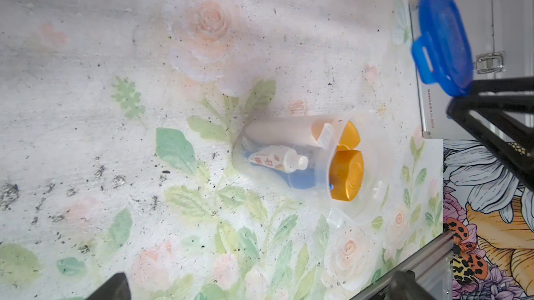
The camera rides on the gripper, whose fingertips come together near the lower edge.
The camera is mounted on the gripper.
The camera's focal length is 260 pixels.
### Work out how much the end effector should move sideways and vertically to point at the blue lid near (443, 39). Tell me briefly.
Move 5.1 inches right and 2.5 inches up.

